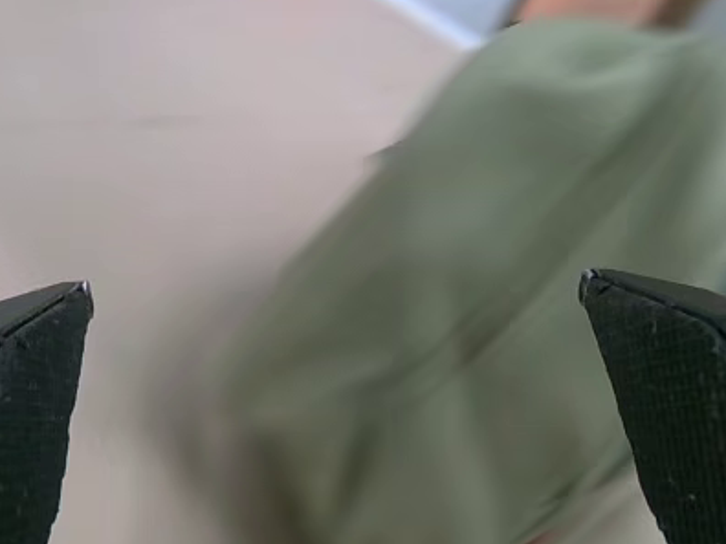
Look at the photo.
range to the spot at (684, 488) ... 8.4 centimeters
line length the spot at (684, 488) to the spot at (536, 154) ... 10.1 centimeters
the spot at (10, 367) depth value ... 7.1 centimeters
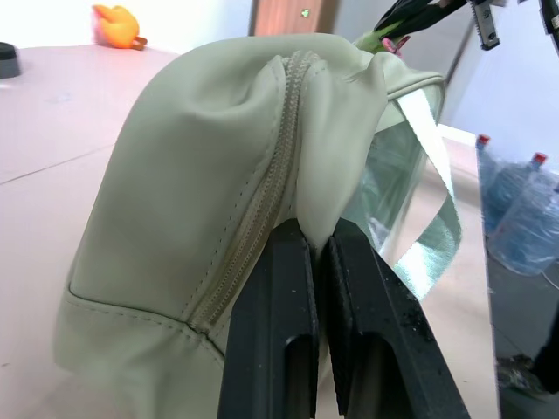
range to the spot at (335, 46) ... 10.8 centimeters
line length the spot at (116, 360) to the spot at (143, 44) ... 77.6 centimeters
the spot at (65, 185) depth value ... 28.3 centimeters
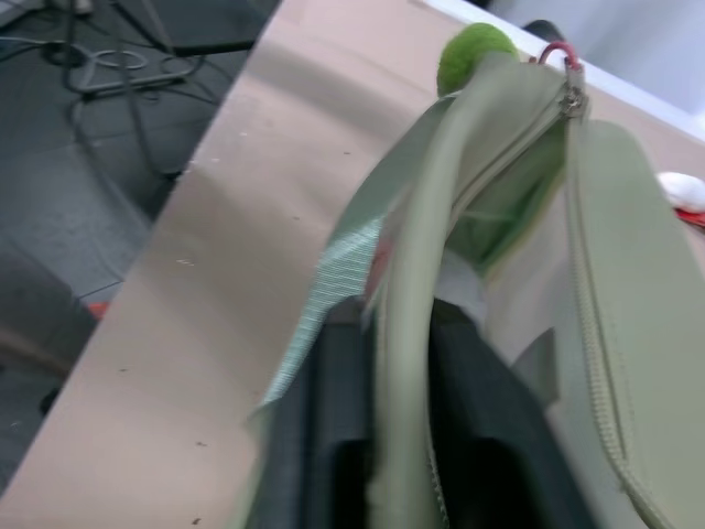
range to the spot at (104, 364) ... 18.8 centimeters
line length the spot at (429, 479) to the spot at (104, 364) ... 17.3 centimeters
the spot at (429, 479) depth value ... 6.2 centimeters
